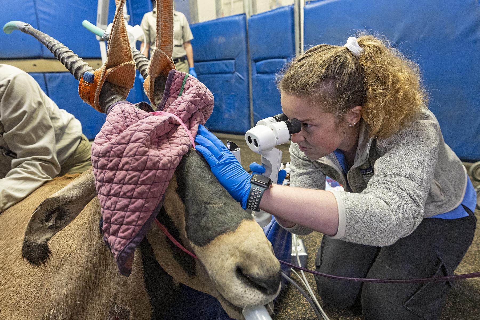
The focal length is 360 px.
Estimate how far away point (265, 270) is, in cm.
57.4
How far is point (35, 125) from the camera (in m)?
1.189
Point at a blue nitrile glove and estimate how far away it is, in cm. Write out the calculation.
Pixel: (224, 166)
Opposite edges: (198, 125), (246, 207)
Apparent size = sqrt((246 - 198)**2 + (207 - 125)**2) = 95 px
True size ~ 18.4 cm
Depth = focal length * true size / apparent size = 360 * 18.4 / 95 = 69.7 cm
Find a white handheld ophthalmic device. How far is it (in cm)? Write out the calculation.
Pixel: (267, 149)
Opposite edges: (260, 226), (275, 115)
Apparent size = sqrt((275 - 260)**2 + (226 - 115)**2) = 112 px
True size ~ 25.8 cm
Depth = focal length * true size / apparent size = 360 * 25.8 / 112 = 82.9 cm
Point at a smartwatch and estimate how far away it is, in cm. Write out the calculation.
Pixel: (257, 191)
Opposite edges: (251, 209), (262, 175)
Apparent size = sqrt((262 - 251)**2 + (209 - 175)**2) = 36 px
True size ~ 7.1 cm
Depth = focal length * true size / apparent size = 360 * 7.1 / 36 = 71.0 cm
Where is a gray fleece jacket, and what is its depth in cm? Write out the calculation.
Pixel: (387, 183)
Opposite edges: (286, 227), (462, 166)
Apparent size = sqrt((462 - 286)**2 + (227 - 166)**2) = 186 px
True size ~ 44.3 cm
Depth = focal length * true size / apparent size = 360 * 44.3 / 186 = 85.7 cm
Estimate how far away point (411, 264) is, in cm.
99.7
